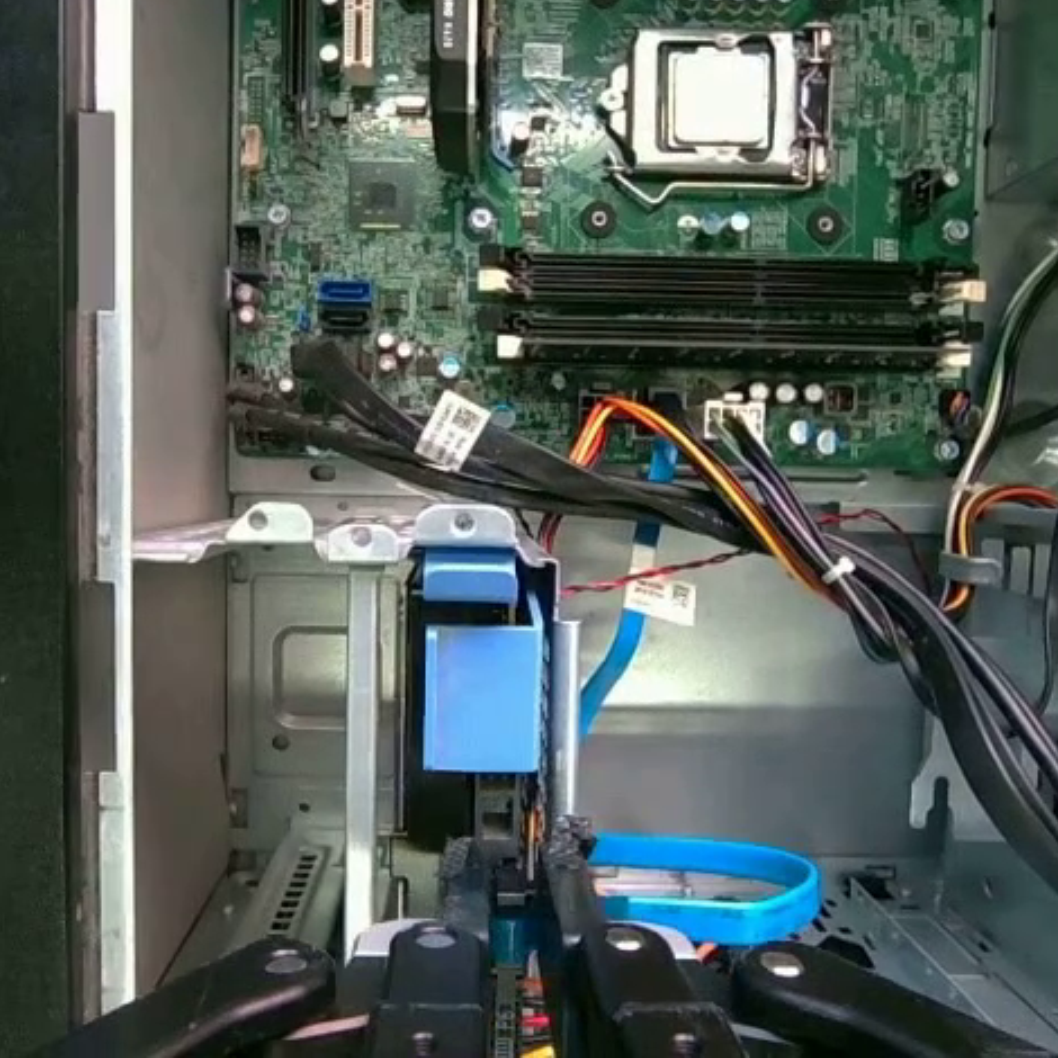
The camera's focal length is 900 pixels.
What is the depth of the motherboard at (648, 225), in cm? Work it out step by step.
Actual size ≈ 23.9 cm
Edge pixels: (235, 225), (971, 225)
Size in the image = 971 - 235 = 736 px
Distance = focal length × actual size / size in the image = 900 × 23.9 / 736 = 29.2 cm
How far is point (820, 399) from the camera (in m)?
0.28
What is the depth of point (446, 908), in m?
0.13
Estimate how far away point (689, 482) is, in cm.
25.9
